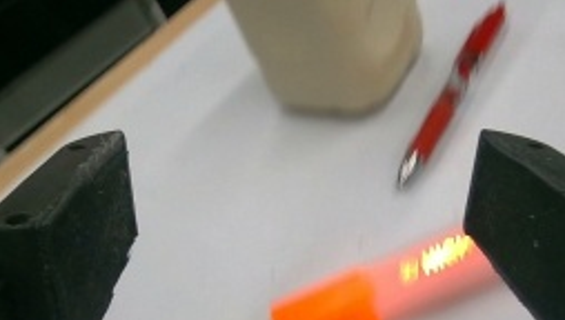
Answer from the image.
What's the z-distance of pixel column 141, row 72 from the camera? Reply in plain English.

About 44.3 centimetres from the camera.

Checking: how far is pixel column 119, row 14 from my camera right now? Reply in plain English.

Approximately 180.0 centimetres.

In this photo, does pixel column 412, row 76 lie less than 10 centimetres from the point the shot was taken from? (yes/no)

No

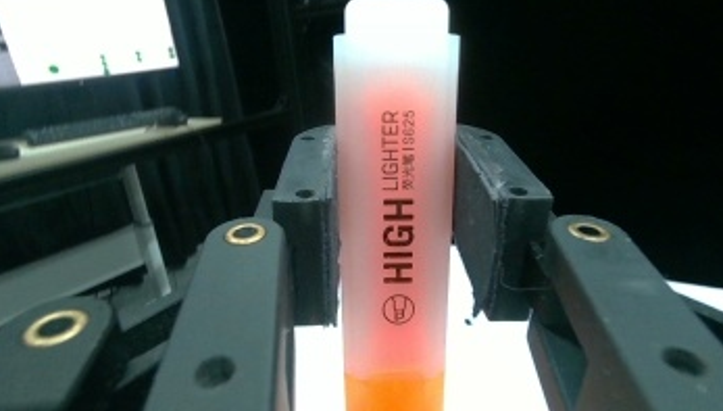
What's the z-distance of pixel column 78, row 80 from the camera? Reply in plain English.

About 133.1 centimetres from the camera.

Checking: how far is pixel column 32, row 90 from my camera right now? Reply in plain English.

Approximately 128.8 centimetres.

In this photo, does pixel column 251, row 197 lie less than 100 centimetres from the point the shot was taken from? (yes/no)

No

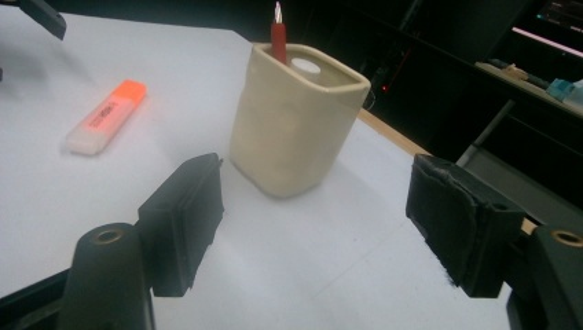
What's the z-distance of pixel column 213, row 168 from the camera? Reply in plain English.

About 9.1 centimetres from the camera.

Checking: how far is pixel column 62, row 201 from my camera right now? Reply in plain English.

Approximately 19.3 centimetres.

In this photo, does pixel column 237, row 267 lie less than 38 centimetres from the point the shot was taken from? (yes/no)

Yes

